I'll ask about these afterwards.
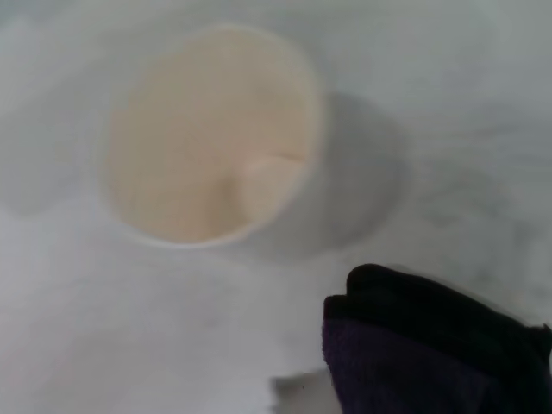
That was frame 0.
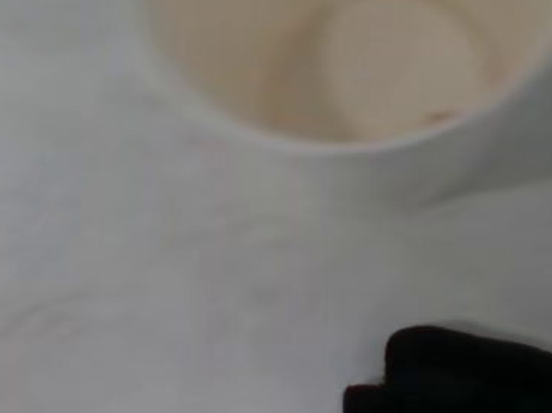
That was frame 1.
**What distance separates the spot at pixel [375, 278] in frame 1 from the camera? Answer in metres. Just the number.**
0.226

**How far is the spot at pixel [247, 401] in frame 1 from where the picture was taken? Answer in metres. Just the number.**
0.231

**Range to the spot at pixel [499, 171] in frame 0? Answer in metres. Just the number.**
0.232

